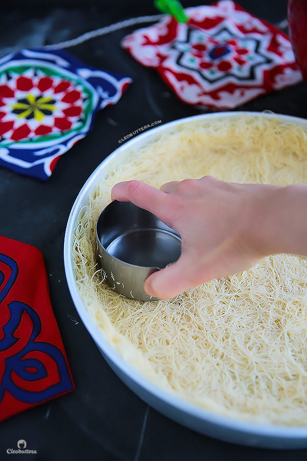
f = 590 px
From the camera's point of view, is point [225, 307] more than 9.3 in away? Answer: Yes.
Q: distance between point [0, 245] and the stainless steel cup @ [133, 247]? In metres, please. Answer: Point [0, 245] and the stainless steel cup @ [133, 247] sit about 0.138 m from each other.
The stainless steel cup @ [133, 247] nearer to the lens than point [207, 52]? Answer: Yes.
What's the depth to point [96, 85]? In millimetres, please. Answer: Point [96, 85] appears at a camera distance of 770 mm.
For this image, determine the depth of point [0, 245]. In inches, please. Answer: Relative to the camera, point [0, 245] sits at a depth of 24.0 in.
